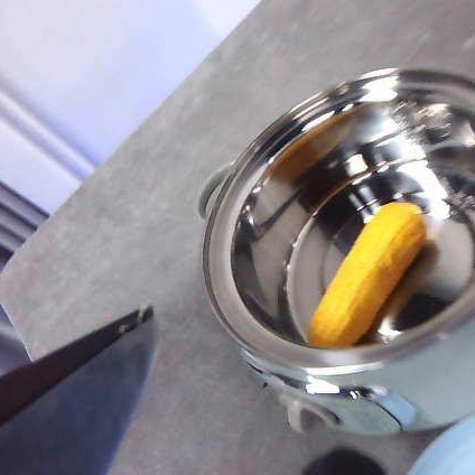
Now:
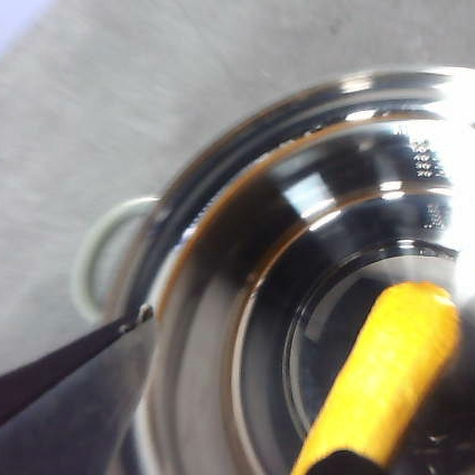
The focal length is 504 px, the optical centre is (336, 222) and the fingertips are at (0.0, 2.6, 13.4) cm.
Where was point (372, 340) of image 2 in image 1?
[367, 233]
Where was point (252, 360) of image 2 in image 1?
[307, 259]
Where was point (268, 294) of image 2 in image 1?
[319, 221]
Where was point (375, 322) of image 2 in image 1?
[370, 224]
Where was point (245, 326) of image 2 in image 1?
[304, 235]
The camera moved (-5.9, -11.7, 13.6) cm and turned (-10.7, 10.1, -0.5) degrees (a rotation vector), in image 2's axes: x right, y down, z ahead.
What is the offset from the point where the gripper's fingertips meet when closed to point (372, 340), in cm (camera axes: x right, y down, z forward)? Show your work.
Same point in image 1: (367, 233)
Lens distortion: small
Without the rotation = (367, 233) rotated by (10.7, -10.1, 0.5) degrees = (278, 138)
Disparity in y = 138 - 340 = -202 px
Pixels from centre = 138 - 222 = -84 px
Depth = (focal length * move down - pixels from centre * move ahead) / disparity = (504 * (-11.7) - (-84) * 13.6) / (-202) = (-5896.8 - (-1142.4)) / (-202) = -4754.4 / (-202) = 23.5 cm
Right of the camera = (x - centre x) * depth / focal length = (372 - 336) * 23.5 / 504 = 1.7 cm
Down from the camera = (y - centre y) * depth / focal length = (340 - 222) * 23.5 / 504 = 5.5 cm
From the fingertips = (right, down, depth) - fingertips = (1.7, 5.5, 23.5) - (0.0, 2.6, 13.4) = (1.7, 2.9, 10.1) cm
Is that point where the fingertips would close? no
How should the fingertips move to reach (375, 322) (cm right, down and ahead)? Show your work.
Same point in image 1: (370, 224)
Lens distortion: small
Without the rotation = (370, 224) rotated by (10.7, -10.1, 0.5) degrees = (281, 128)
Disparity in y = 128 - 322 = -194 px
Pixels from centre = 128 - 222 = -94 px
Depth = (focal length * move down - pixels from centre * move ahead) / disparity = (504 * (-11.7) - (-94) * 13.6) / (-194) = (-5896.8 - (-1278.4)) / (-194) = -4618.4 / (-194) = 23.8 cm
Right of the camera = (x - centre x) * depth / focal length = (375 - 336) * 23.8 / 504 = 1.8 cm
Down from the camera = (y - centre y) * depth / focal length = (322 - 222) * 23.8 / 504 = 4.7 cm
From the fingertips = (right, down, depth) - fingertips = (1.8, 4.7, 23.8) - (0.0, 2.6, 13.4) = (1.8, 2.1, 10.4) cm
Is that point where the fingertips would close? no
